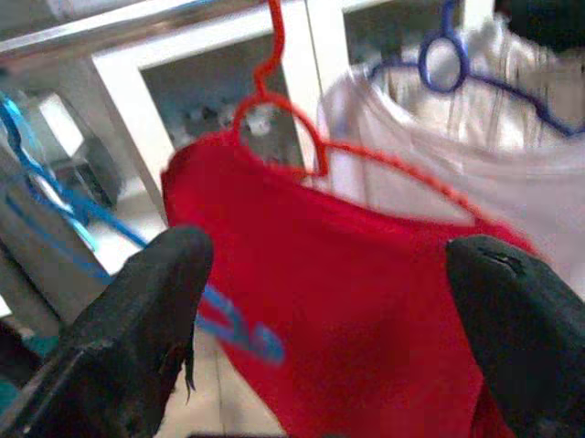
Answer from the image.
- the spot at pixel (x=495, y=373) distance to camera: 7.8 centimetres
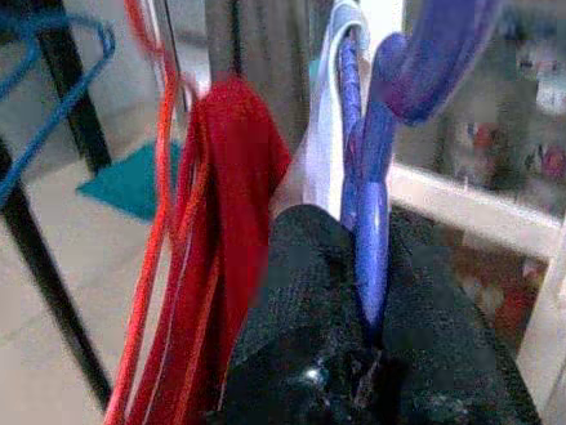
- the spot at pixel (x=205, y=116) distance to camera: 25.7 centimetres
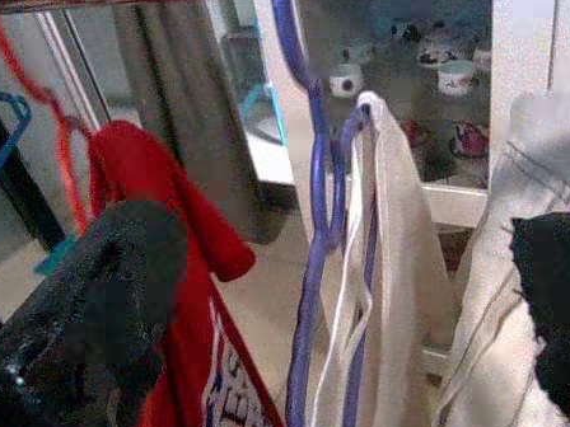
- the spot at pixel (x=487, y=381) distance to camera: 23.9 centimetres
